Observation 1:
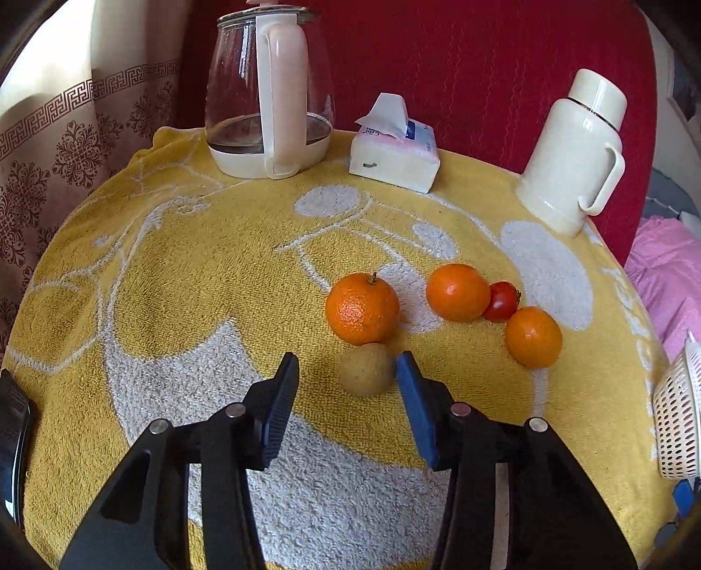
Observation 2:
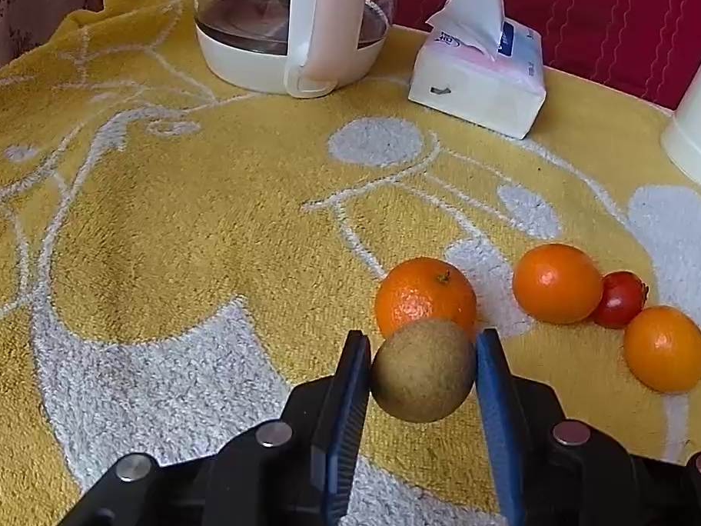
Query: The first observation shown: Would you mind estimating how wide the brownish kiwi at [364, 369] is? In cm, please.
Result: Approx. 2.7 centimeters
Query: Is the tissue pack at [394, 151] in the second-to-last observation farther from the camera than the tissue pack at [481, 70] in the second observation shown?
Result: No
